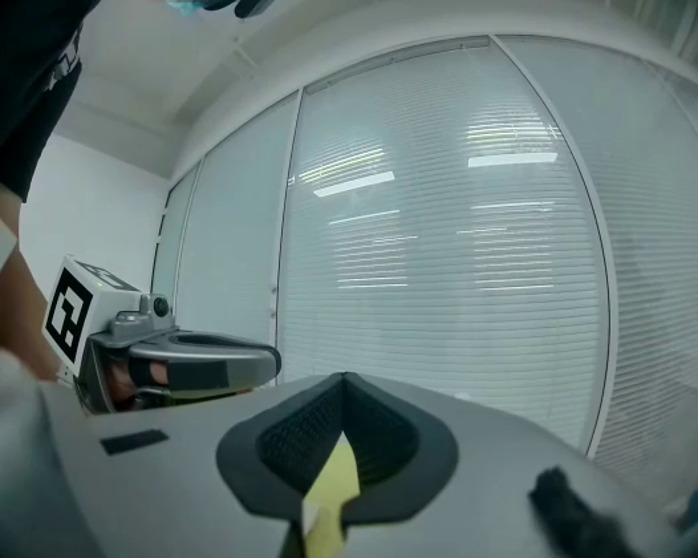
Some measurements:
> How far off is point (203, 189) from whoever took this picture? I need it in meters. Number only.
1.29
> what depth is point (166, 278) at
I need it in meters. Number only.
1.44
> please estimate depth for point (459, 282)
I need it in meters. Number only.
0.54
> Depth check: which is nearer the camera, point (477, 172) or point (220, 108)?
point (477, 172)
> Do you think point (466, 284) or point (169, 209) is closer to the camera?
point (466, 284)
